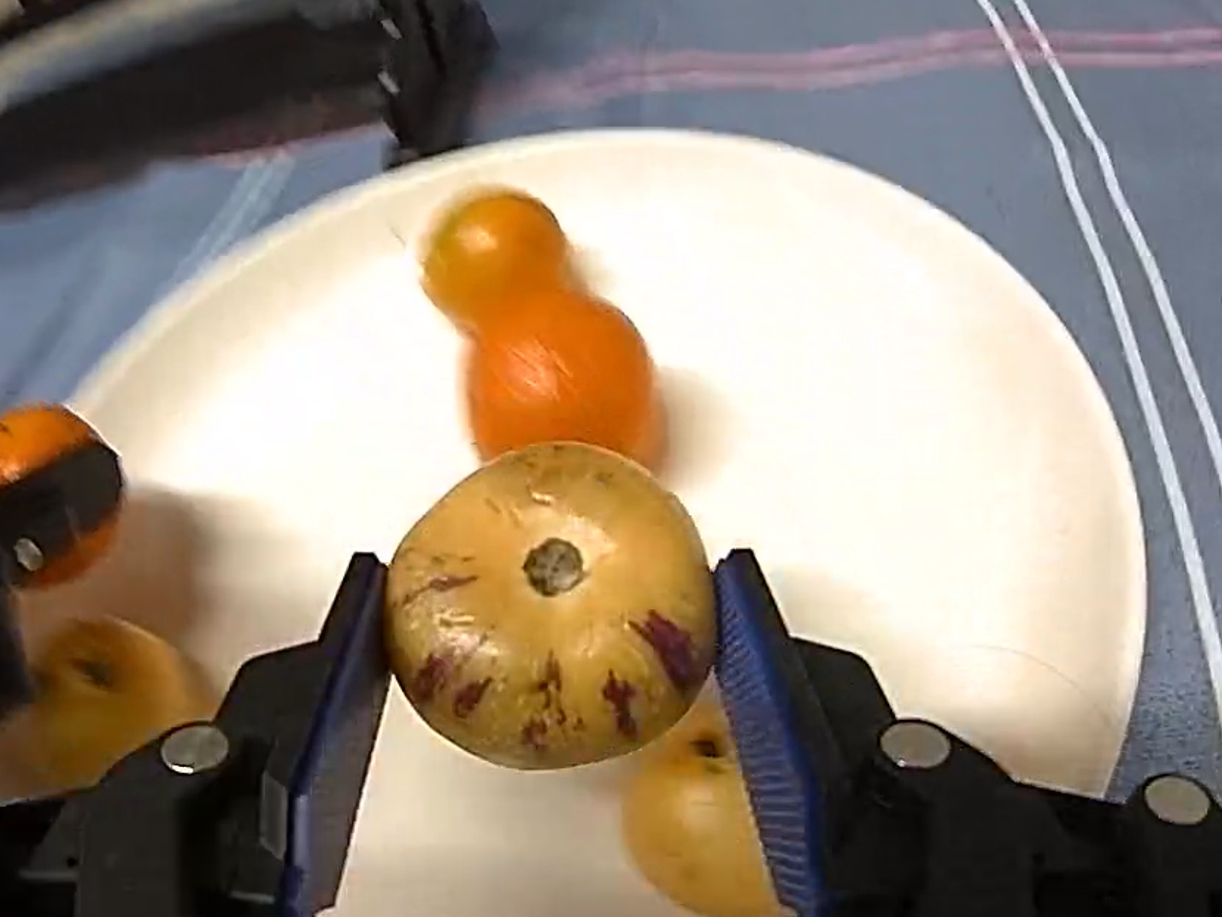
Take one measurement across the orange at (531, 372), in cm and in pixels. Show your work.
Physical size ≈ 3.9 cm
Edge pixels: (465, 370), (653, 378)
Size in pixels = √((653 - 465)² + (378 - 370)²) = 188 px
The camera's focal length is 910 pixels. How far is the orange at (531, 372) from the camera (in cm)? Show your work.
Distance from the camera = focal length · physical size / size in pixels = 910 · 3.9 / 188 = 18.9 cm
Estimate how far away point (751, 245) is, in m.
0.233
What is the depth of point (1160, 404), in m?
0.172
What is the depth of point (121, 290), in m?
0.327
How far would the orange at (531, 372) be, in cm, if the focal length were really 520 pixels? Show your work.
Distance from the camera = focal length · physical size / size in pixels = 520 · 3.9 / 188 = 10.8 cm
